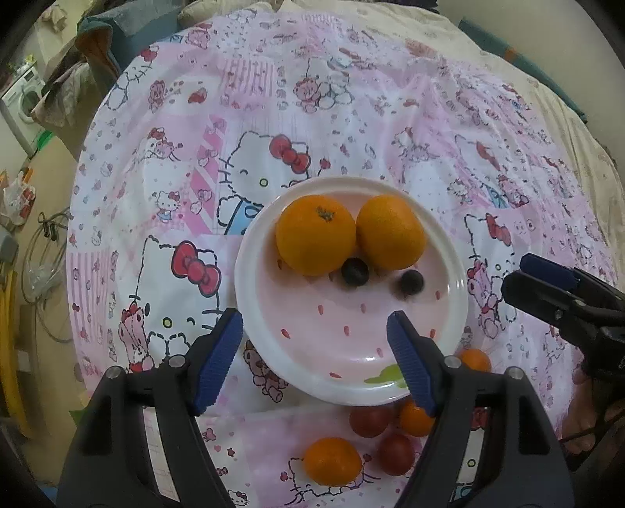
What's the difference between how far the spot at column 428, row 294 is and how far the spot at column 275, row 441 is from the camera?
Answer: 6.8 cm
Give me the depth of the white plate at column 250, row 250.
Answer: 17.9 cm
What's the distance from my viewpoint to the spot at column 268, row 247?
Answer: 18.9 cm
is the camera less than 3 cm away from the spot at column 207, row 390
Answer: Nope
Between the white plate at column 250, row 250 and the spot at column 428, row 294, how far is it?
Answer: 16.2 cm
Work out how far the spot at column 268, row 247 is from the spot at column 275, row 441.
Answer: 15.4 cm
Which is closest to the camera between the spot at column 269, row 172 and the spot at column 293, row 382?
Answer: The spot at column 293, row 382
What's the distance between the spot at column 293, row 382 and the spot at column 513, row 321?
Answer: 24.8 cm
